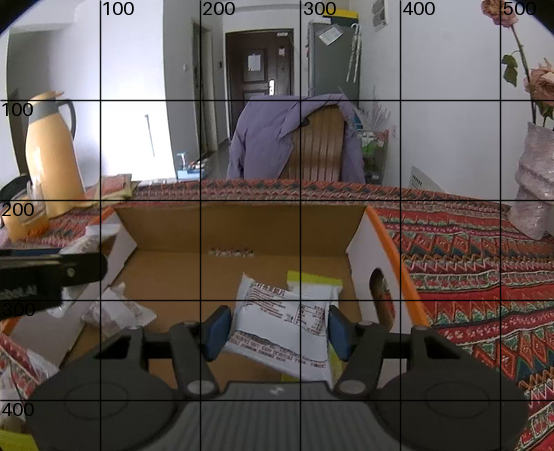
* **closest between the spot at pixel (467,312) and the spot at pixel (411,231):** the spot at pixel (467,312)
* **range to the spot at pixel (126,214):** 298 mm
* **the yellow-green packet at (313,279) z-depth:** 258 mm
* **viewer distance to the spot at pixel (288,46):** 3369 mm
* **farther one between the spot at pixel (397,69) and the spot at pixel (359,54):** the spot at pixel (359,54)
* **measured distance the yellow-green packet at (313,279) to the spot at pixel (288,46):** 4693 mm
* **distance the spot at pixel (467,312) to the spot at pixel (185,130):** 3163 mm
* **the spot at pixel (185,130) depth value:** 2681 mm
